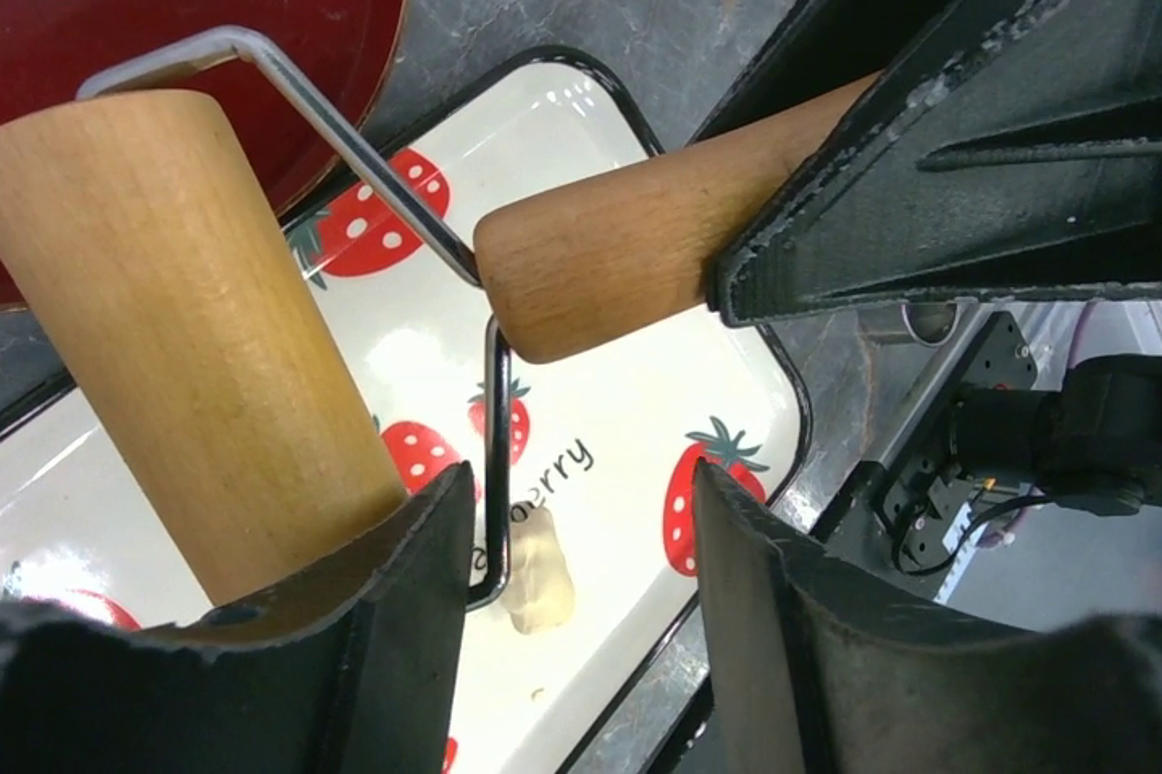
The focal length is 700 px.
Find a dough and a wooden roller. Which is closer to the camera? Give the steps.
Dough: pixel (538, 595), depth: about 30.1 cm
Wooden roller: pixel (110, 189), depth: about 9.5 cm
Comparison: 9.5 < 30.1
Answer: wooden roller
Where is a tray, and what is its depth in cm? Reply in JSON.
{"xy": [37, 528], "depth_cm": 23.6}
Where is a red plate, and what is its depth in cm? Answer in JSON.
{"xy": [0, 57], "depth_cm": 22.8}
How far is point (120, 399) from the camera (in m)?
0.10
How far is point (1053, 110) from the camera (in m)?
0.10
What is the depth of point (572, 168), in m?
0.34
